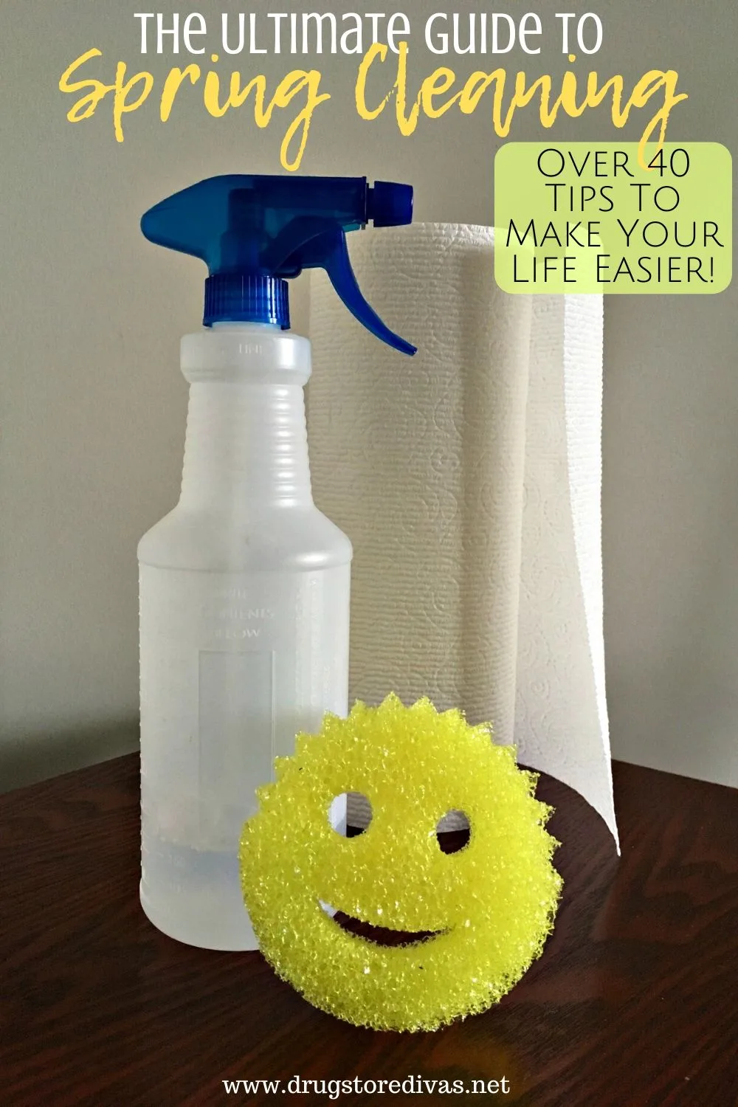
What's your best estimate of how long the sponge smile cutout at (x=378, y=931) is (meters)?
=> Around 0.046 meters.
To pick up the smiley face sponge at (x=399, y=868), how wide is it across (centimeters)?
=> Around 10.3 centimeters.
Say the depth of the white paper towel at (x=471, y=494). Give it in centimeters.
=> Around 53.5 centimeters.
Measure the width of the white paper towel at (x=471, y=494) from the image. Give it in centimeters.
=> Around 11.0 centimeters.
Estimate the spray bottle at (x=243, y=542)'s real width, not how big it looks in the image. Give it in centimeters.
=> Around 6.9 centimeters.
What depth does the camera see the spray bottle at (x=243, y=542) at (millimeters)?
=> Around 449 millimeters.
